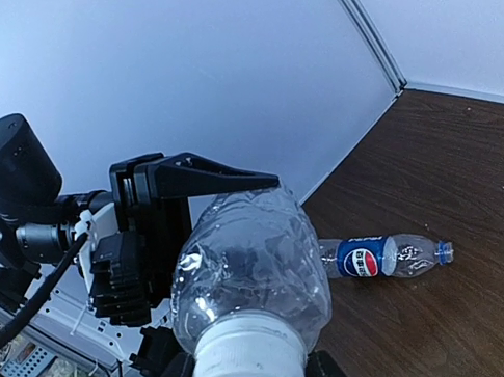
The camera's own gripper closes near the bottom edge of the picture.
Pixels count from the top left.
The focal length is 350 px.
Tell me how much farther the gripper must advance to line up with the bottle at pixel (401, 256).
302 millimetres
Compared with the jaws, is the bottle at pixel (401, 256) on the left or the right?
Right
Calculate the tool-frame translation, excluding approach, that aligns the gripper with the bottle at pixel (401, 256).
209 millimetres right, 183 millimetres down
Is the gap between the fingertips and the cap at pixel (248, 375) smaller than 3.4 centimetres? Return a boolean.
True
